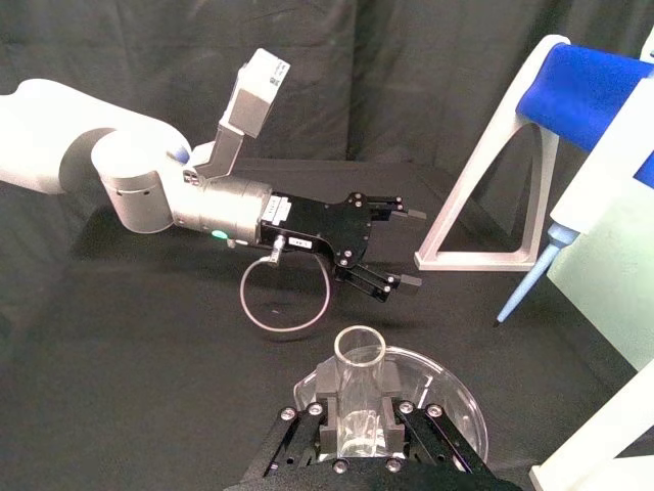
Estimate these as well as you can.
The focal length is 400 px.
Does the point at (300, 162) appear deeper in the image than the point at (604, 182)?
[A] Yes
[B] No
A
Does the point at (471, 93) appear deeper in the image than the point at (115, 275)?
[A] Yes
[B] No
A
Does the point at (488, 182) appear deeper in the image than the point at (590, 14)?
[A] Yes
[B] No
A
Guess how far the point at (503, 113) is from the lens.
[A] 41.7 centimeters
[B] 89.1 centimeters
A
